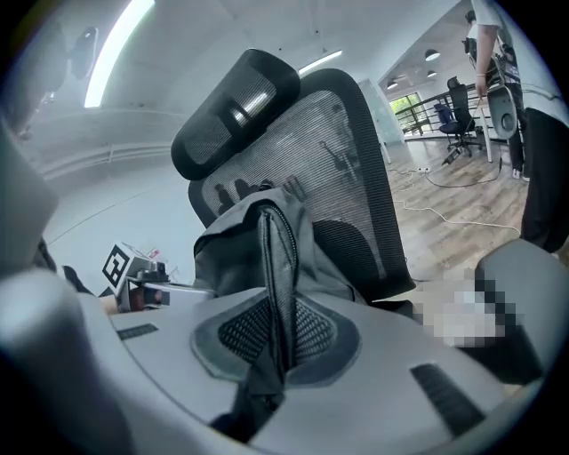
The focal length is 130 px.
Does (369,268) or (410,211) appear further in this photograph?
(410,211)

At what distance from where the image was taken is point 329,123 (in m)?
0.204

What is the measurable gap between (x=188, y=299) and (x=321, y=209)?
0.266m

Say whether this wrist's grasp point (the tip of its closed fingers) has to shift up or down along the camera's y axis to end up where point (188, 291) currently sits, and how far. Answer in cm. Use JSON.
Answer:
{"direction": "down", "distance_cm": 3.3}

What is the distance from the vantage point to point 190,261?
2090mm

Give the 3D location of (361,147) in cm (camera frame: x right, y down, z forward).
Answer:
(13.4, -13.5, 19.8)

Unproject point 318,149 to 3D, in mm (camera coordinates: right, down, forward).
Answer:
(63, -139, 228)

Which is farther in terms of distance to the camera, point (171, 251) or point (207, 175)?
point (171, 251)

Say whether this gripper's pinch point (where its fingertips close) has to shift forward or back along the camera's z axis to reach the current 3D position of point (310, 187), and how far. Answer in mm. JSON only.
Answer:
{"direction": "forward", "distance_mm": 153}

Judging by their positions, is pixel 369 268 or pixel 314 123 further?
pixel 369 268

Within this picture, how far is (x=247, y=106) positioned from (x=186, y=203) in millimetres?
3007

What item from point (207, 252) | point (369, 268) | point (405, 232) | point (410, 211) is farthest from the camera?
point (410, 211)

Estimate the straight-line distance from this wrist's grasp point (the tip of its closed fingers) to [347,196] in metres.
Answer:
0.207

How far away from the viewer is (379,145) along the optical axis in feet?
0.607

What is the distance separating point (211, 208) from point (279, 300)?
36.2 cm

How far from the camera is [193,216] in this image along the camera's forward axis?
2515mm

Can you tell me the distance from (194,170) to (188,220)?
2679mm

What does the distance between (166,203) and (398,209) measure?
364.0cm

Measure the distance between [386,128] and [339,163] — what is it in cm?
492.8

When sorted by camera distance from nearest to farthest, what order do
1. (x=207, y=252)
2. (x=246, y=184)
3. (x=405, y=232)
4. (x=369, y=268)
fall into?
1. (x=207, y=252)
2. (x=369, y=268)
3. (x=246, y=184)
4. (x=405, y=232)

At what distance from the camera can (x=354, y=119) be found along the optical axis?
185 mm

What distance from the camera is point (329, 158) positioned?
0.227 m

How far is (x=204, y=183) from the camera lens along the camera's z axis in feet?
1.146

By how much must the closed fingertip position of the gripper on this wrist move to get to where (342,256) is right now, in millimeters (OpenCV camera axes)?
(131, 16, 165)

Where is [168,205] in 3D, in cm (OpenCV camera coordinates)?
(-222.0, -35.4, 209.0)

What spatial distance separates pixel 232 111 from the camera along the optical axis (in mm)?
249

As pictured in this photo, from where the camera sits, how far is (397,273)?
0.232m
